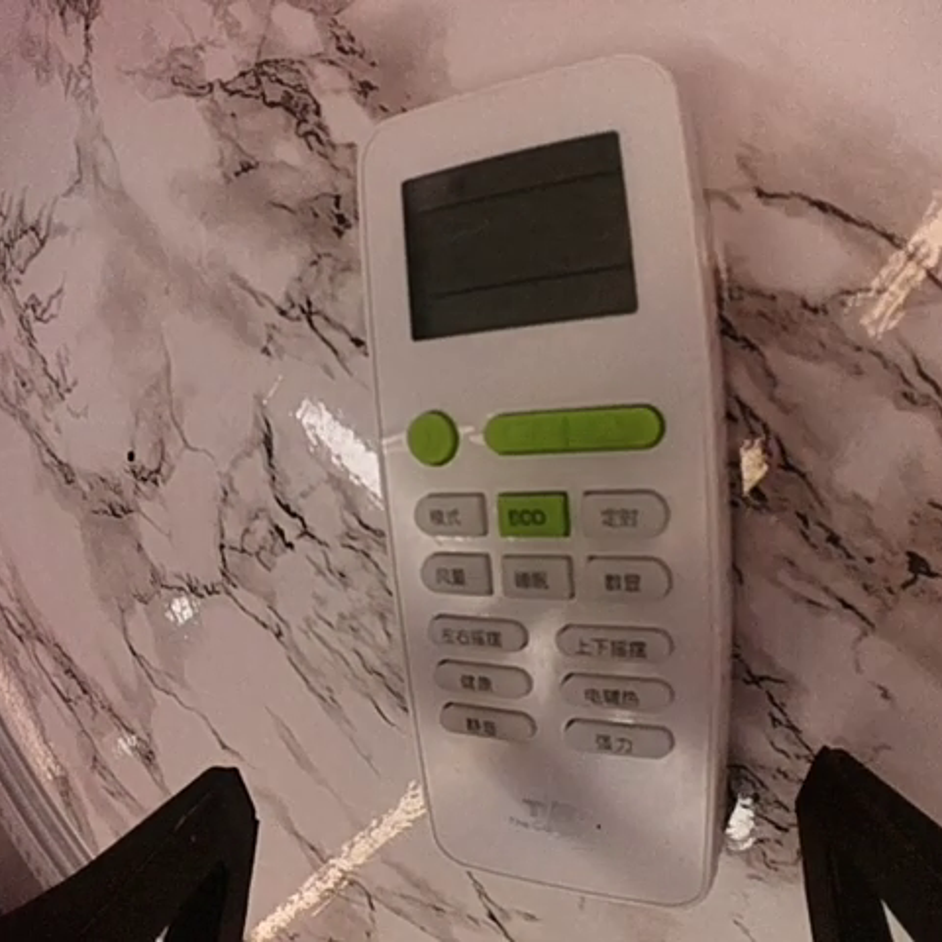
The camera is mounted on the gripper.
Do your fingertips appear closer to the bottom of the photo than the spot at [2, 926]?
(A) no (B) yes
(A)
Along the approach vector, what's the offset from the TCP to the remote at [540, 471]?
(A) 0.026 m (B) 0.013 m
(A)
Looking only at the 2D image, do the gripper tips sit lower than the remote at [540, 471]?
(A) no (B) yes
(B)
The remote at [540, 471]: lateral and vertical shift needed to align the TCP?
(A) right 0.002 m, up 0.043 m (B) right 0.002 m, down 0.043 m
(A)
